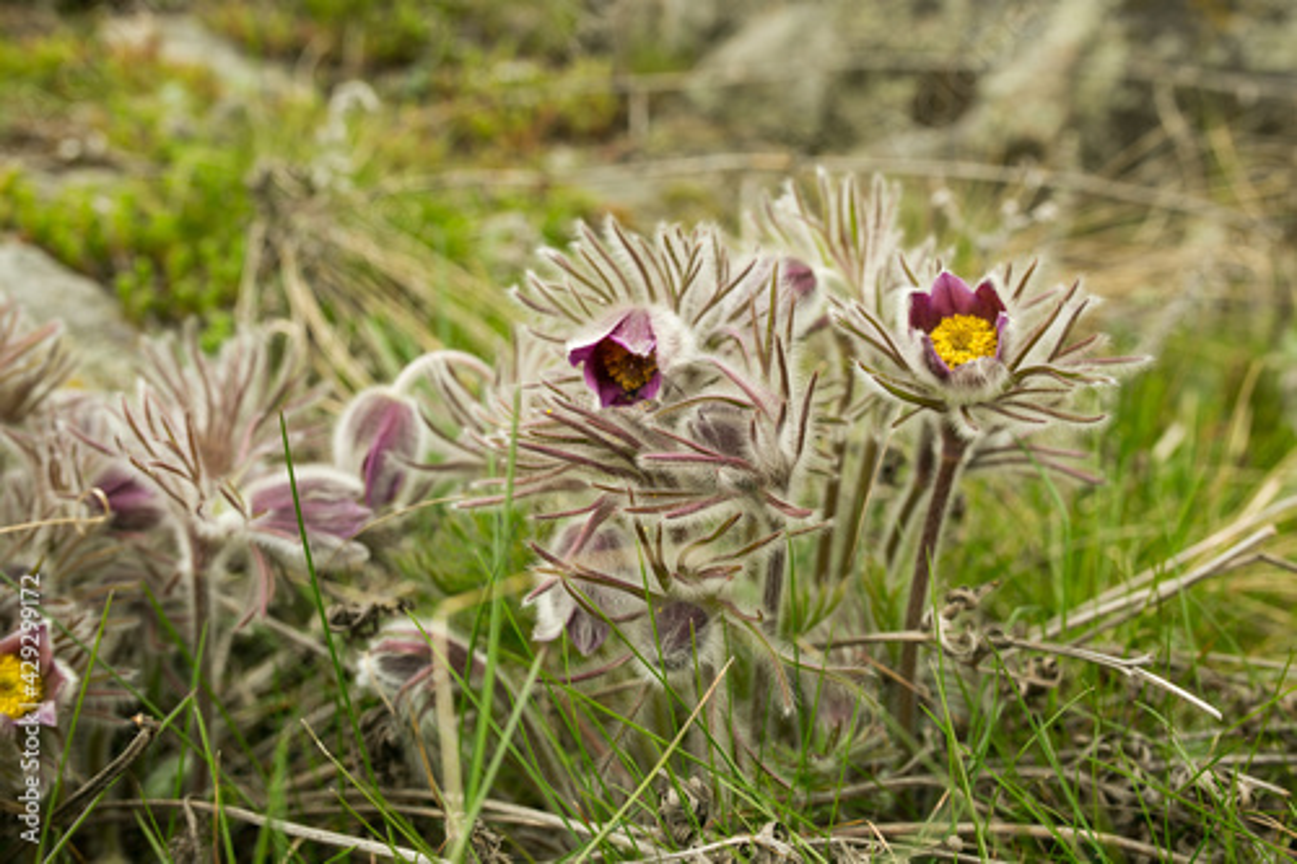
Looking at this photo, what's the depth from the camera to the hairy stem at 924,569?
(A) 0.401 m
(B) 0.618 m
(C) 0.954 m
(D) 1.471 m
(A) 0.401 m
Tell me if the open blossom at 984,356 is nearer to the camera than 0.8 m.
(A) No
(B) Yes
(B) Yes
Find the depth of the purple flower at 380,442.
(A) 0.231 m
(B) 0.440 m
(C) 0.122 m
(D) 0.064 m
(B) 0.440 m
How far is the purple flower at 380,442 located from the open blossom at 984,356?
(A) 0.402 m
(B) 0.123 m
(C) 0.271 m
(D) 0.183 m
(D) 0.183 m
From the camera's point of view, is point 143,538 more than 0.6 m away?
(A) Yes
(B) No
(B) No
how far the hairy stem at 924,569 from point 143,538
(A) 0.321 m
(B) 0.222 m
(B) 0.222 m
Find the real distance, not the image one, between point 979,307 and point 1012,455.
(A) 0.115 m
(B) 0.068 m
(B) 0.068 m
